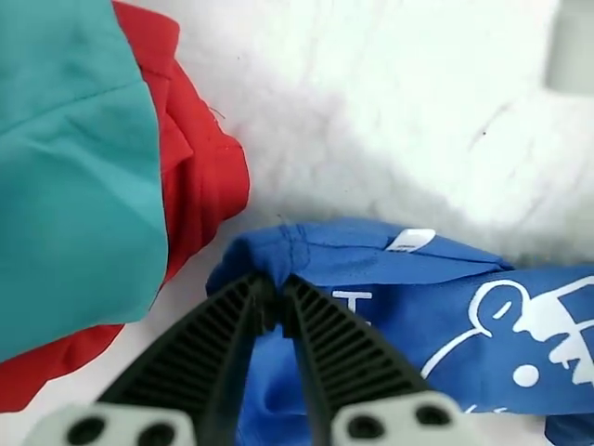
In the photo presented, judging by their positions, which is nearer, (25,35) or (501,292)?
(25,35)

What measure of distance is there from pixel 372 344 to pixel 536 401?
0.16 m

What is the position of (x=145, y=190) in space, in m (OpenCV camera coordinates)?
(-0.053, -0.011, 0.146)

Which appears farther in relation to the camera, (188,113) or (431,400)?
(188,113)

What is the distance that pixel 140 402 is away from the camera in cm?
8.2

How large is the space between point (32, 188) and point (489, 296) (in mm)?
186

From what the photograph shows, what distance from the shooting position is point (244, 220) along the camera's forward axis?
204 mm

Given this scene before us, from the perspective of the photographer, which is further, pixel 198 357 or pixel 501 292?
pixel 501 292

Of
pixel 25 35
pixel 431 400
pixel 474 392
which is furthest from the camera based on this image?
pixel 474 392

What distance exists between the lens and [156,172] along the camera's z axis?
0.473 ft

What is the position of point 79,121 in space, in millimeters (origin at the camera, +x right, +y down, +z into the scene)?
(-63, -29, 121)

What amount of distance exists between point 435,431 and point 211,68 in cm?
15.3

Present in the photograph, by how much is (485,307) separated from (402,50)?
0.12m

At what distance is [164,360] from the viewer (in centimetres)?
9.3

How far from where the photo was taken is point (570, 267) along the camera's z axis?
7.65 inches

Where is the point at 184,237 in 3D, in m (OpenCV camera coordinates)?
(-0.047, 0.006, 0.175)

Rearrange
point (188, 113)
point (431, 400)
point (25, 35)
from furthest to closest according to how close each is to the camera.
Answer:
point (188, 113), point (25, 35), point (431, 400)

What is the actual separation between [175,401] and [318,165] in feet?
0.42

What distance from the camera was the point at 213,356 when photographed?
95mm

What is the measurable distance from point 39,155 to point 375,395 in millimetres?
109

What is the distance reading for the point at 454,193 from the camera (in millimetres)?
198

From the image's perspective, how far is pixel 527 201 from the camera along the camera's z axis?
20.0 centimetres

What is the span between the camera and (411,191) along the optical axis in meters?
0.20
